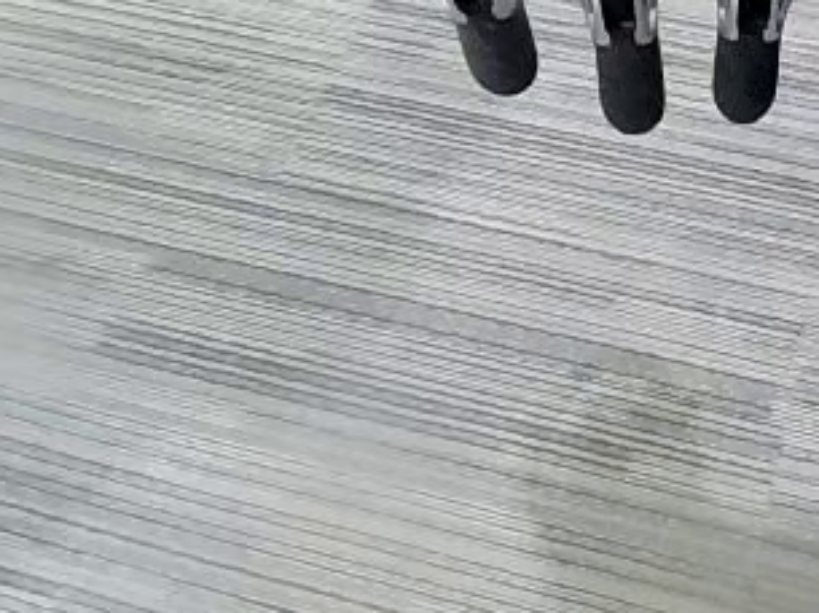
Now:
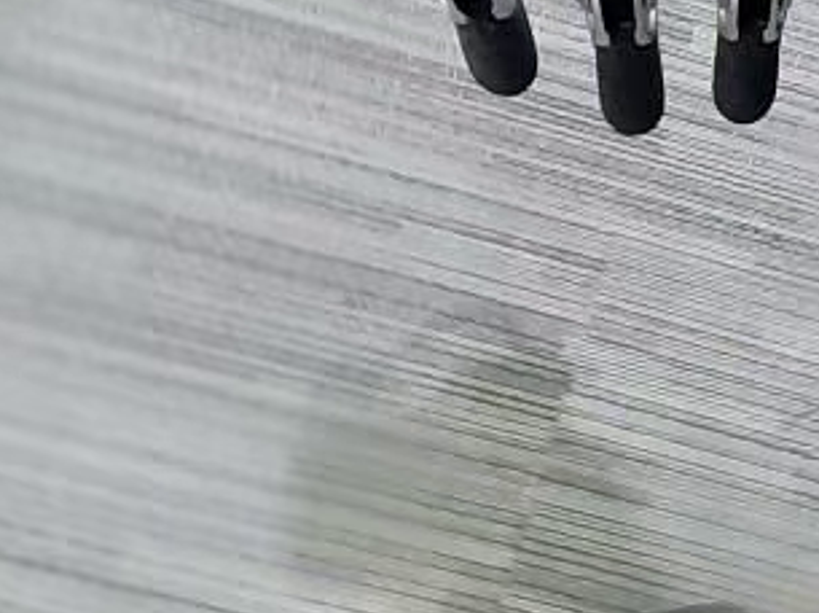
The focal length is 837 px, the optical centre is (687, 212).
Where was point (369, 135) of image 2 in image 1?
[580, 222]
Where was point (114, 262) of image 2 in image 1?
[379, 352]
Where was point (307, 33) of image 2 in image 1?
[520, 134]
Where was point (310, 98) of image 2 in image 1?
[527, 192]
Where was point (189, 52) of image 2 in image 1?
[424, 161]
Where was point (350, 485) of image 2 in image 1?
[592, 550]
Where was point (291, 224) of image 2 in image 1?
[520, 309]
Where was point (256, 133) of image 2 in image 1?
[485, 228]
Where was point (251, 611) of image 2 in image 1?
out of view
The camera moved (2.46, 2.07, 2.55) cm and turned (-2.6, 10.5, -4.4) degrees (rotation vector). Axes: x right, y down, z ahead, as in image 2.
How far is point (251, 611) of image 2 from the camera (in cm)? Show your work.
Same point in image 1: out of view, so can't triangulate
Depth by eye: about 45.6 cm
